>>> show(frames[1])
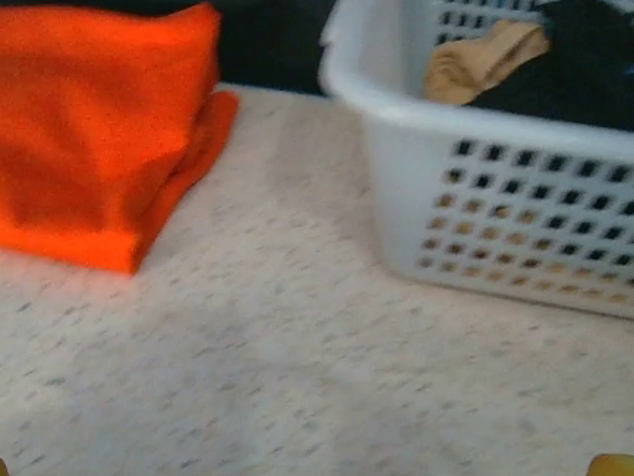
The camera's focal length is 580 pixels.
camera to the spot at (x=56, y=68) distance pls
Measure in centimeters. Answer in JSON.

{"estimate_cm": 33.3}

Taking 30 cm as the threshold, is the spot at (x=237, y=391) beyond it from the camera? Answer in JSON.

{"estimate": false}

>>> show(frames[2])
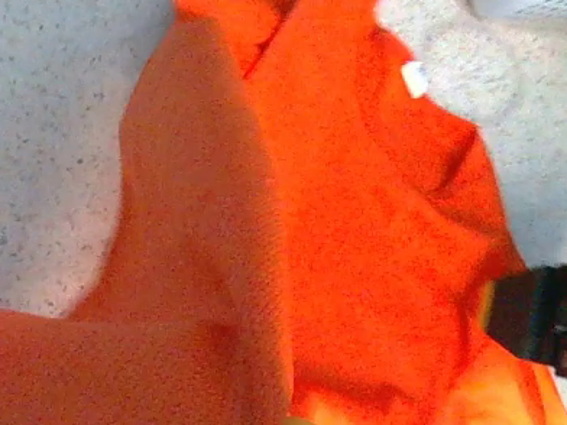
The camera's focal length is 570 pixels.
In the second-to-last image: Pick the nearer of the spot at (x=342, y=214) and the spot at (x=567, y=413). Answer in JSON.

{"estimate": "spot at (x=567, y=413)"}

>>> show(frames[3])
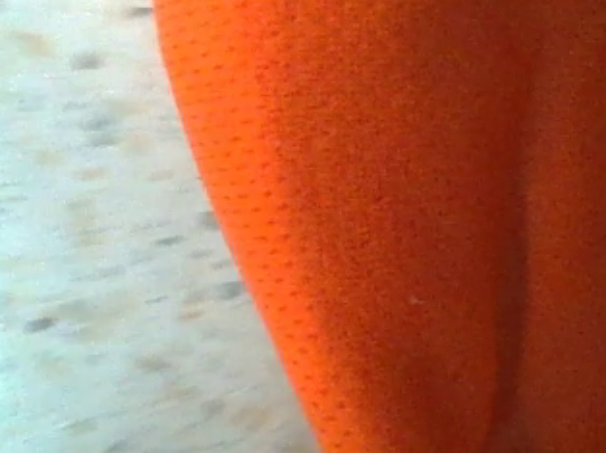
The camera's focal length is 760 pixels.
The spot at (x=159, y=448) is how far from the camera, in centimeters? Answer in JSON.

{"estimate_cm": 11.1}

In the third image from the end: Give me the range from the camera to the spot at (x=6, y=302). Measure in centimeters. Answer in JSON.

{"estimate_cm": 24.6}

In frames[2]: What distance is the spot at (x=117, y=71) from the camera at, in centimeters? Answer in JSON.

{"estimate_cm": 35.1}

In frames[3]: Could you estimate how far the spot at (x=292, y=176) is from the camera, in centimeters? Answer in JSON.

{"estimate_cm": 7.1}

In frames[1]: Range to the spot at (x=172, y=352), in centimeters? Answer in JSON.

{"estimate_cm": 23.3}

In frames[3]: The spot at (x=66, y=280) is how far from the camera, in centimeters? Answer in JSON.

{"estimate_cm": 10.5}

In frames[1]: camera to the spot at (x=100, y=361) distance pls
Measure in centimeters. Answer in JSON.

{"estimate_cm": 22.6}

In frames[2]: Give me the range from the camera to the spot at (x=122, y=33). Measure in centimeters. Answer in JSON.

{"estimate_cm": 35.8}

